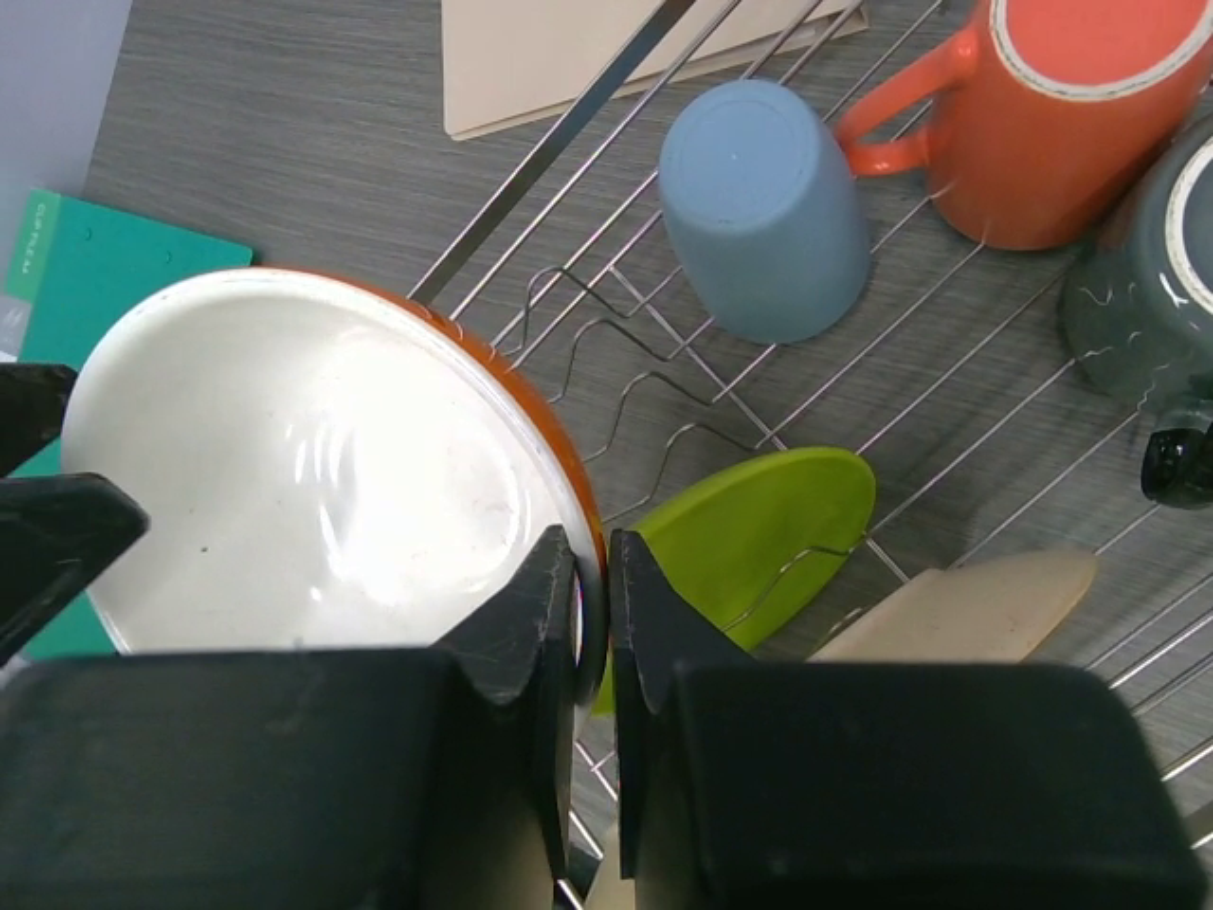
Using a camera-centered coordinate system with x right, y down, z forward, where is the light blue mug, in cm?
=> 4.7, -8.0, 23.0
